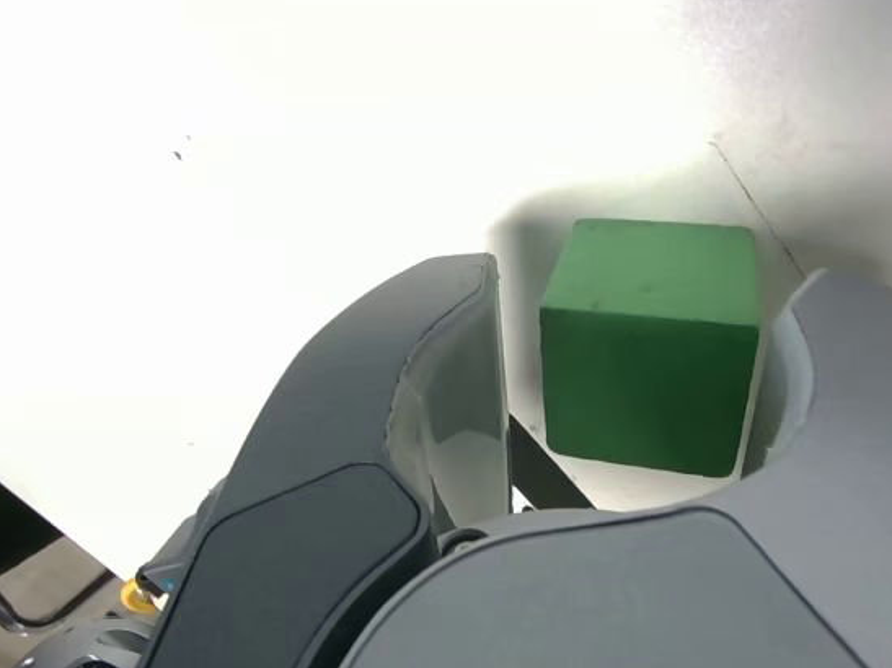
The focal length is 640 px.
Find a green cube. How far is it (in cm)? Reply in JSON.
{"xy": [649, 385], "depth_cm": 12.4}
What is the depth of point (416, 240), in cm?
17.1
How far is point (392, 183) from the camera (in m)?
0.164
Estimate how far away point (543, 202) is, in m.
0.154
